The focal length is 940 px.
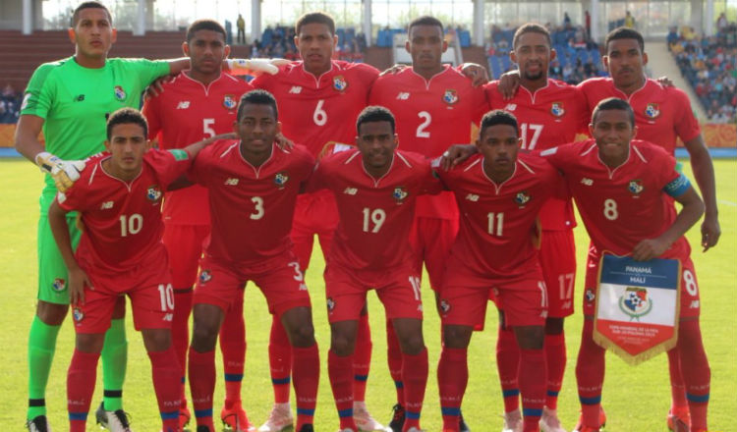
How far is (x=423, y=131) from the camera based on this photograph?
238 inches

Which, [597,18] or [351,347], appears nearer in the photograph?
[351,347]

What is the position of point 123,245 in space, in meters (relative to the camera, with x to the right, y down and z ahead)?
(-1.35, 0.17, 5.20)

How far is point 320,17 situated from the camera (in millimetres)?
6109

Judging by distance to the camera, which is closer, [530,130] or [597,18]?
[530,130]

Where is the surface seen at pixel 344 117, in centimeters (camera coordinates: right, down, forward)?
(-16, -64, 616)

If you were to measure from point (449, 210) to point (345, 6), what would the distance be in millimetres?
45162

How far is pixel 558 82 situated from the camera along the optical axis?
5.98m

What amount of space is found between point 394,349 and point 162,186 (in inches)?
70.6

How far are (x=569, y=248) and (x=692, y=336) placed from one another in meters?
0.89

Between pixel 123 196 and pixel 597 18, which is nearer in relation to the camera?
pixel 123 196

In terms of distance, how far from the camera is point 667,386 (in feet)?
21.4

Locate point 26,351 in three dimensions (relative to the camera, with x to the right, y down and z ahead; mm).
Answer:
(-2671, 1054, 7363)

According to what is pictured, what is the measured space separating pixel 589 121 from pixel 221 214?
237 centimetres

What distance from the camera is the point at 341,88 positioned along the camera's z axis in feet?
20.2

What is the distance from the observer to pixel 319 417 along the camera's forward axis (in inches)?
231

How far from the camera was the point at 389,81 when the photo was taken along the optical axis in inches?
242

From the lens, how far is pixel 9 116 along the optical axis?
1324 inches

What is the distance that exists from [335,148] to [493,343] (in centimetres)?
271

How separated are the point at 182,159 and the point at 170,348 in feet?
3.49

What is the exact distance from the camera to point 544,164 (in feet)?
17.7
